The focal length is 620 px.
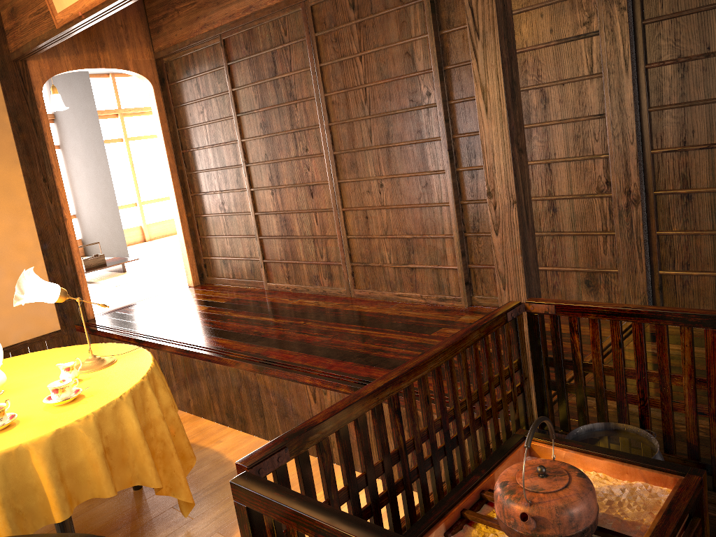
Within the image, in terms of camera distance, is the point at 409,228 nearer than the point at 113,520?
No

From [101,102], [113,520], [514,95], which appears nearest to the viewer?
[514,95]

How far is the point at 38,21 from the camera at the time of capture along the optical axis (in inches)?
160

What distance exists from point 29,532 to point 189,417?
1741mm

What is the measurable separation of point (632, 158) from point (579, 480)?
2.07 meters

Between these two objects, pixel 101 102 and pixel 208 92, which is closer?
pixel 208 92

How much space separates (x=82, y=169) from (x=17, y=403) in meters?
6.72

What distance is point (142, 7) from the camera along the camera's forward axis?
5215 mm

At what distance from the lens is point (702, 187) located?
277 cm

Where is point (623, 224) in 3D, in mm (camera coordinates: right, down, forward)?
(1270, -123, 2967)

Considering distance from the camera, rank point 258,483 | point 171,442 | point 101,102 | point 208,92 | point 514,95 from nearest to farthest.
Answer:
1. point 258,483
2. point 514,95
3. point 171,442
4. point 208,92
5. point 101,102

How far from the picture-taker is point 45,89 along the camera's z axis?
1269 cm

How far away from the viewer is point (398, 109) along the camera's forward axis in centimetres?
373

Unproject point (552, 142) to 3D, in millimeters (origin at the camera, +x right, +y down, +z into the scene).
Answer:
(1000, -556, 3184)

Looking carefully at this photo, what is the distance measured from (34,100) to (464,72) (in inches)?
126

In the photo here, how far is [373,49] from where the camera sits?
3.74 meters

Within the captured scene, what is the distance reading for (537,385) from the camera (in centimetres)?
201

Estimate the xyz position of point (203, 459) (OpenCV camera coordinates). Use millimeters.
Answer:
(-816, 1098, 3266)

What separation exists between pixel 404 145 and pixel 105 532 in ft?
8.40

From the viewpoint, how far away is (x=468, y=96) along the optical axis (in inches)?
136

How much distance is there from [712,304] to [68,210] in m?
4.36

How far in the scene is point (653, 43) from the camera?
2.77 metres
